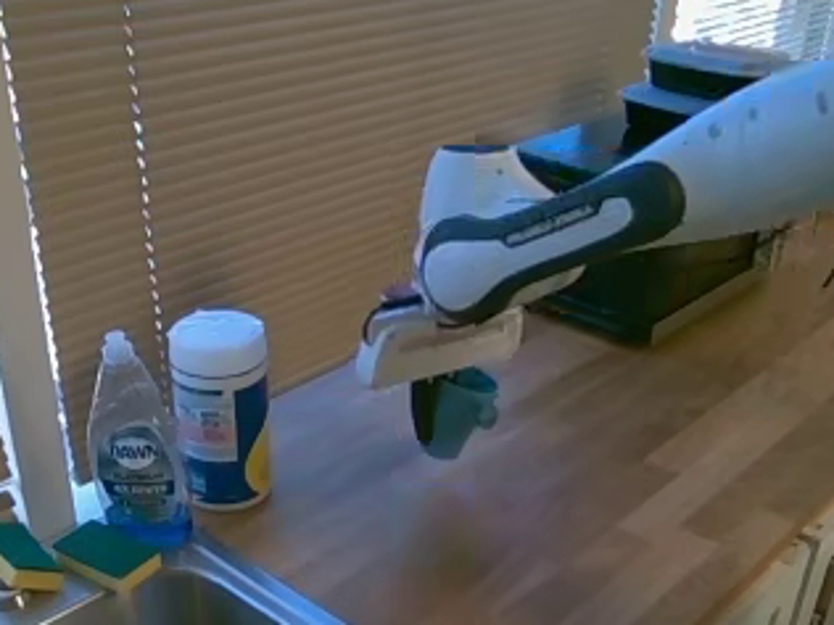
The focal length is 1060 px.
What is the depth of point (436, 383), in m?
1.173
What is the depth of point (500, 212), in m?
0.970
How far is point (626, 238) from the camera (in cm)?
83.8
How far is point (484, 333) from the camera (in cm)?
115.8
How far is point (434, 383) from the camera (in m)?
1.171
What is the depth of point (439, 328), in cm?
111.2
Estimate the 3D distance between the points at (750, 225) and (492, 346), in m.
0.384
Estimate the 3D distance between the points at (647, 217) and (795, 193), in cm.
10.5
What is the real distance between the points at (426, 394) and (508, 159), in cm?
27.8
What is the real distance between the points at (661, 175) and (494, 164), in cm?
22.0
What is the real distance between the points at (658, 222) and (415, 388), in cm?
40.8
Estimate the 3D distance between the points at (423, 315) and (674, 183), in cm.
33.6
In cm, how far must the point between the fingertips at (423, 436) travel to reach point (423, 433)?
2.0
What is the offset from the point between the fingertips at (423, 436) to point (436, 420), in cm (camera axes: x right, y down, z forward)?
1.3, -1.8, -2.1
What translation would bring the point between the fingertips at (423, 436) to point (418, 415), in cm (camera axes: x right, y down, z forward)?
-0.9, -2.4, -2.6
